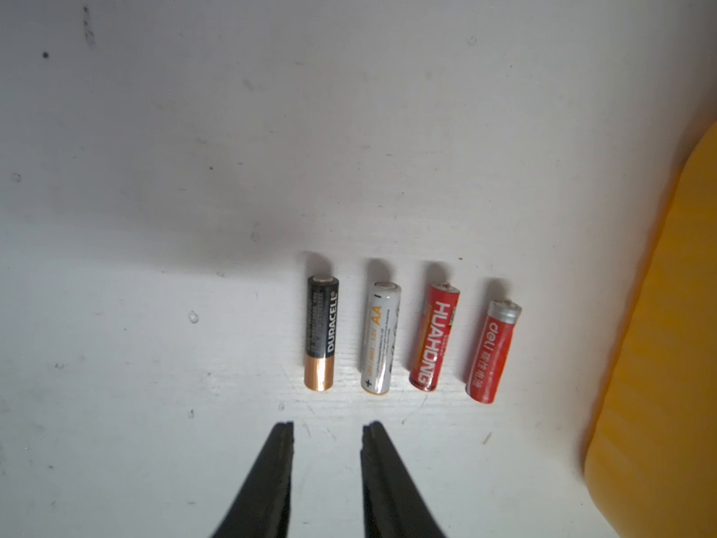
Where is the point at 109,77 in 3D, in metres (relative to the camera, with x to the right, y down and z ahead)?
(-0.092, -0.066, 0.102)

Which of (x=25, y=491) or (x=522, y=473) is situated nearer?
(x=25, y=491)

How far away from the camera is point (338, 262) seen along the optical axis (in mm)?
135

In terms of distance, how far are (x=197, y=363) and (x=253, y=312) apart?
3.5cm

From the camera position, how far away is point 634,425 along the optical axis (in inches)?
6.22

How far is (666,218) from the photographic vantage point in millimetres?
158

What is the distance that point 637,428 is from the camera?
15.7cm

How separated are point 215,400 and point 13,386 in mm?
88

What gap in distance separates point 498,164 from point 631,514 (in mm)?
165

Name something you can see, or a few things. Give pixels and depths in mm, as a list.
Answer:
- white table [91,279]: 117 mm

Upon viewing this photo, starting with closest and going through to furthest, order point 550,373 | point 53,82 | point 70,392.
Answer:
point 53,82 < point 70,392 < point 550,373

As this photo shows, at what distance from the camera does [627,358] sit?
0.543 feet

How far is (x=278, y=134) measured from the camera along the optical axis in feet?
0.386

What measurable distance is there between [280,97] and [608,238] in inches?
6.40

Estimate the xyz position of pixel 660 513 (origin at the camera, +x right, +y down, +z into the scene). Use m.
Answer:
(0.127, 0.097, 0.142)

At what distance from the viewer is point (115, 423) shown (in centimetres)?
13.4

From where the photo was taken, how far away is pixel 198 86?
0.108 m

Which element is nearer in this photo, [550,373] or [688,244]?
[688,244]
